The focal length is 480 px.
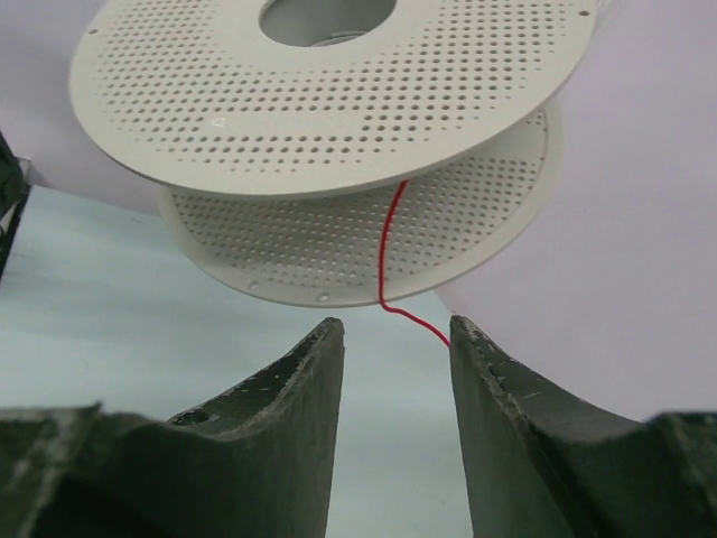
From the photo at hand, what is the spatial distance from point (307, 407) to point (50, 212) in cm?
65.8

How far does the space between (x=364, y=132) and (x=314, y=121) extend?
0.017 meters

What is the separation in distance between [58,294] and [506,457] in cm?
55.2

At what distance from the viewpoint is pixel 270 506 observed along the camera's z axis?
0.220 ft

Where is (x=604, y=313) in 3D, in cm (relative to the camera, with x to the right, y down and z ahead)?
(37.9, 6.8, 71.1)

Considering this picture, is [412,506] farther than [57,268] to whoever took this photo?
No

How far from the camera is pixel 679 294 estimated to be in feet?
2.060

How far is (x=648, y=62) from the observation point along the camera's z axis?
73.3 centimetres

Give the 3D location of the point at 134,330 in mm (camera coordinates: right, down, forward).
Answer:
(-232, 64, 521)

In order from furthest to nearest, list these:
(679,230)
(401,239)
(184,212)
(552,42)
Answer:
(679,230)
(184,212)
(401,239)
(552,42)

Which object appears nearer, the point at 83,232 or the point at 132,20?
the point at 132,20

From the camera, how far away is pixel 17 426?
0.118 ft

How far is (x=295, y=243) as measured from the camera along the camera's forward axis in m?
0.198

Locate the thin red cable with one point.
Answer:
(382,257)

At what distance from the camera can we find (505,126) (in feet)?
0.445

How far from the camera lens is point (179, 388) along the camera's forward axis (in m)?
0.483

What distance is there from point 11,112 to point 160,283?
30.5 centimetres

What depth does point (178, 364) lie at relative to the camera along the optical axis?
0.508 metres
